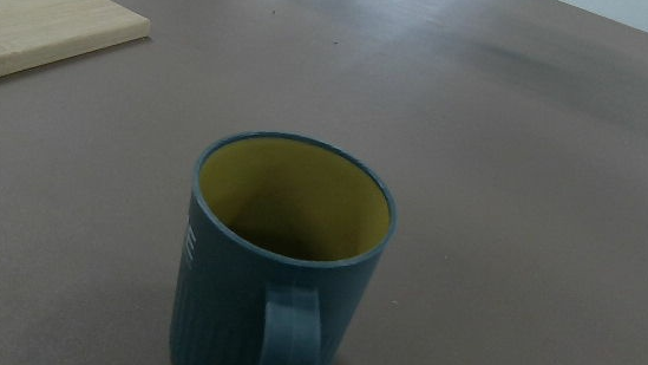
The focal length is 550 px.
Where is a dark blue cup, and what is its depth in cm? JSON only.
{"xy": [292, 221], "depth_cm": 26.3}
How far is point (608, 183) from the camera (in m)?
0.508
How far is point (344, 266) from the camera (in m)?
0.181
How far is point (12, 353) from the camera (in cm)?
23.1
